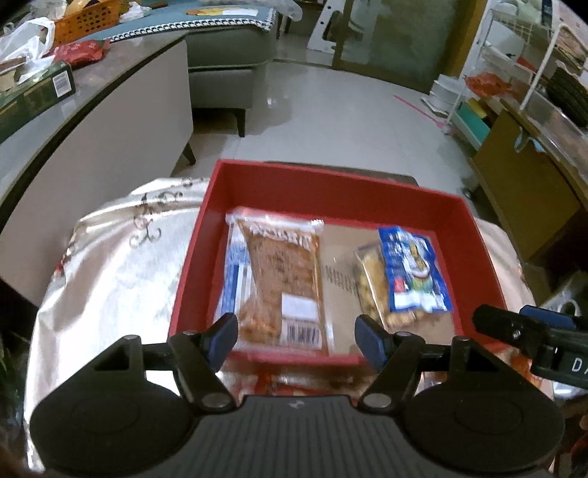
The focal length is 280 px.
**Question:** How far from the camera would you say the blue snack pack @ column 413, row 272 is (inches)? Reply in plain English.
**Answer:** Measured from the camera, the blue snack pack @ column 413, row 272 is 9.2 inches away.

**Question:** how far is the red box @ column 330, row 183 from the brown snack pack @ column 283, row 279 in real life
(in inches) Reply in plain English.
**Answer:** As the crow flies, the brown snack pack @ column 283, row 279 to the red box @ column 330, row 183 is 4.6 inches.

**Question:** what's the real distance point column 353, row 192 to the wooden cabinet @ column 521, row 183
(in inches) Reply in plain English.
**Answer:** The straight-line distance between point column 353, row 192 and the wooden cabinet @ column 521, row 183 is 24.3 inches.

**Question:** Estimate the camera's range to the wooden cabinet @ column 521, row 183. (in inches) Reply in plain English.
**Answer:** The camera sees the wooden cabinet @ column 521, row 183 at a depth of 20.9 inches.

**Question:** What's the camera depth reading for point column 210, row 242 (inches)? Reply in plain English.
**Answer:** In this image, the depth of point column 210, row 242 is roughly 9.0 inches.

**Question:** How much distance separates the camera from the blue-and-white pack @ column 235, row 279 (inches)? Reply in plain English.
**Answer:** Relative to the camera, the blue-and-white pack @ column 235, row 279 sits at a depth of 9.0 inches.

**Question:** How far is the brown snack pack @ column 283, row 279 from where the picture was taken (inches)? Reply in plain English.
**Answer:** The brown snack pack @ column 283, row 279 is at a depth of 8.4 inches.

